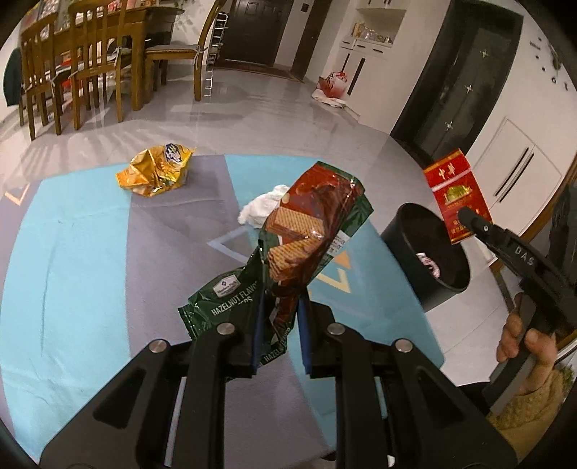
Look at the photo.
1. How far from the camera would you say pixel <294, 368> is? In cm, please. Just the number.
19.4
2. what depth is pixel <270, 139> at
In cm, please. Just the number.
119.1
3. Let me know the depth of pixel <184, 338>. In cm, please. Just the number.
18.6
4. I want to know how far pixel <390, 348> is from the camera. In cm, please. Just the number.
6.5
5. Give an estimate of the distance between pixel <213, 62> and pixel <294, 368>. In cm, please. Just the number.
359.1
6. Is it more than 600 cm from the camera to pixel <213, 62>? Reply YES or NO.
NO
